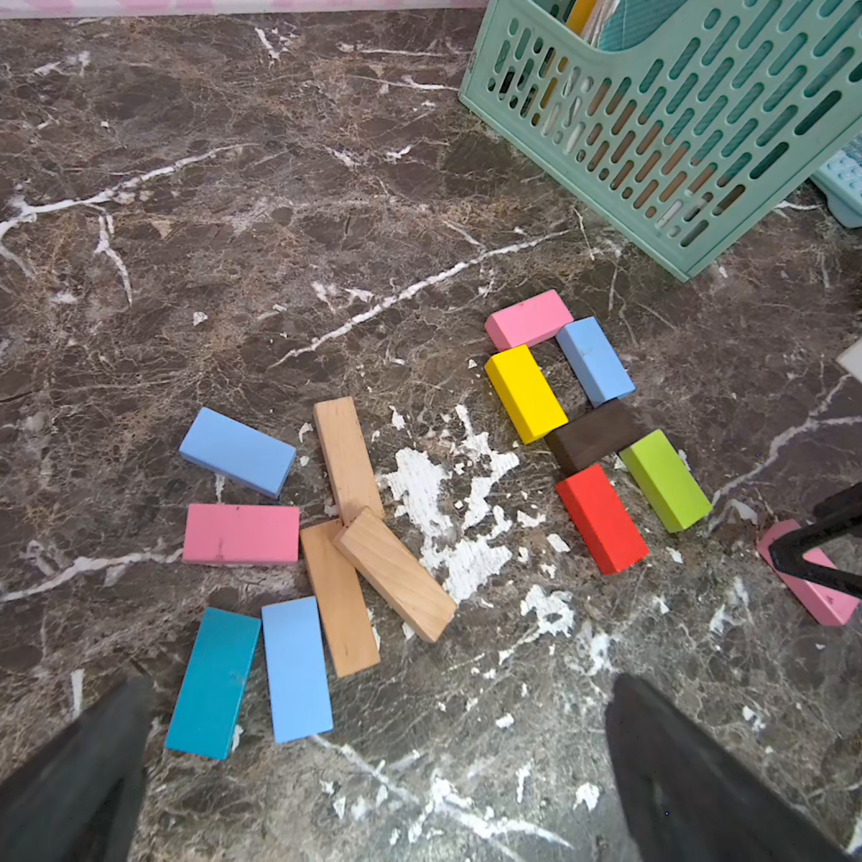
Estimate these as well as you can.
How far sideways must you move the gripper to be aligned with the tan wooden blocks at (394, 576)? Give it in centimetres. Tell me briefly. That's 0.7 cm right.
Going 20 cm along the direction the fingers point: short of the tan wooden blocks at (394, 576) still? Write 1 for yes and 0 for no. 0
Please find the distance between the mint-green perforated file basket at (714, 127) and the gripper's fingertips. Give it in centimetres. Tell me briefly. The mint-green perforated file basket at (714, 127) is 41.5 cm away.
